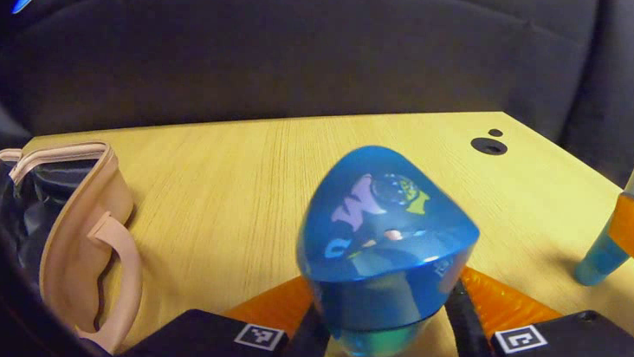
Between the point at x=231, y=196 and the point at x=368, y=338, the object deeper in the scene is the point at x=231, y=196.
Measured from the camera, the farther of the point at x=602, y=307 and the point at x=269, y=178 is the point at x=269, y=178.
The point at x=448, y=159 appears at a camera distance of 0.332 m.
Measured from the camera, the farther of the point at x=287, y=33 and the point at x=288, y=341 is the point at x=287, y=33.
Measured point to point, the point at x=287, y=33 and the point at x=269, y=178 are 0.212 m apart.
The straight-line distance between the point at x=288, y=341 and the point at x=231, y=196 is 0.234 m.
